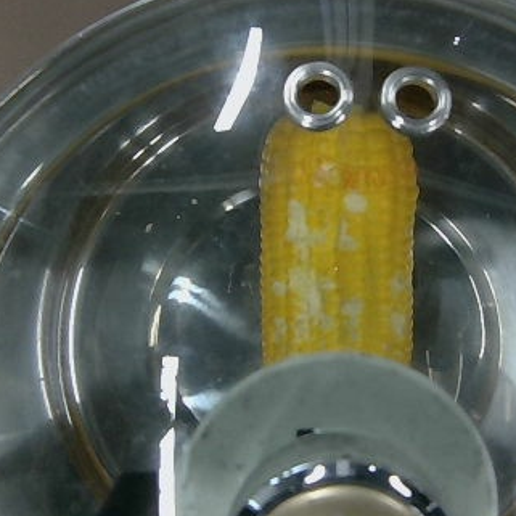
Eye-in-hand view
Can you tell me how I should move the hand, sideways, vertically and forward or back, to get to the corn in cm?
0.2 cm to the left / 6.0 cm up / 7.0 cm forward
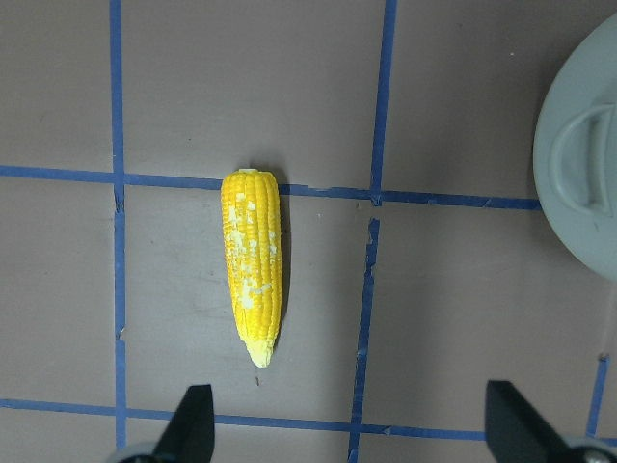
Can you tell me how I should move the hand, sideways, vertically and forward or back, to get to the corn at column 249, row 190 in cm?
6.5 cm to the left / 6.9 cm up / 21.7 cm forward
